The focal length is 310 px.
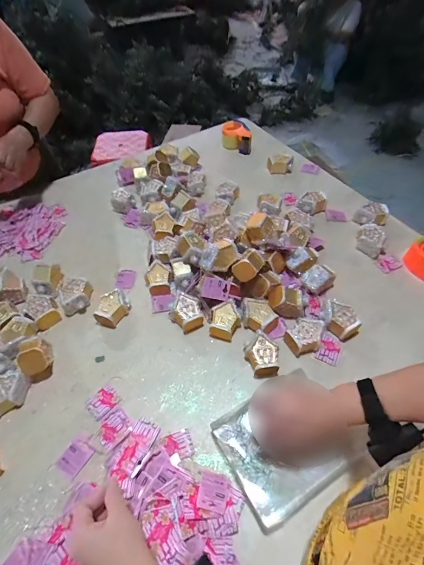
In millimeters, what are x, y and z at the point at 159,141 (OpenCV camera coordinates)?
(-372, -1000, 2194)

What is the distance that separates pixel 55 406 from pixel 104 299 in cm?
23.6

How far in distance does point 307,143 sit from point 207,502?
249.4 centimetres

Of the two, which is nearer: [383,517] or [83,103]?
[383,517]

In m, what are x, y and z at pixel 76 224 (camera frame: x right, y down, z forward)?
(-0.481, -0.207, 1.098)

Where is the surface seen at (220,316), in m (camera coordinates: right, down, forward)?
(0.018, 0.074, 0.673)

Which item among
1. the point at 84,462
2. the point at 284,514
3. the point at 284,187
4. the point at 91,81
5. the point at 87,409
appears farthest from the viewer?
the point at 91,81

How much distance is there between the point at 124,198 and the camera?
0.917m

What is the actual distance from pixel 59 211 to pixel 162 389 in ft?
2.135

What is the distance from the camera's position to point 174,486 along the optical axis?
494 millimetres

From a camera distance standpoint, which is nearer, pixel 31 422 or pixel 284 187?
pixel 31 422

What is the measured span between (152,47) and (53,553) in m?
2.626

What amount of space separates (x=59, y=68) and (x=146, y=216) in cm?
158.0

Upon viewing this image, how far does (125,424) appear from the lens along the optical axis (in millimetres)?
573

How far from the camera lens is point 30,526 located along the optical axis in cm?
48.5

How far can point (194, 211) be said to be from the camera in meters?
0.875

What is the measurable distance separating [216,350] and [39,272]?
46.1cm

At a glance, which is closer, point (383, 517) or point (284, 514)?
point (383, 517)

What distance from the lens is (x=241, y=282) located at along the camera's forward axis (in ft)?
2.333

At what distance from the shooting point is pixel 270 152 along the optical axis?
1.082 meters

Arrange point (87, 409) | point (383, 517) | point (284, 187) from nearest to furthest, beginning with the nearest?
point (383, 517) → point (87, 409) → point (284, 187)

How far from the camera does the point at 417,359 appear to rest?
0.633 m

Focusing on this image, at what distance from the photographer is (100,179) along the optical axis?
1014 millimetres
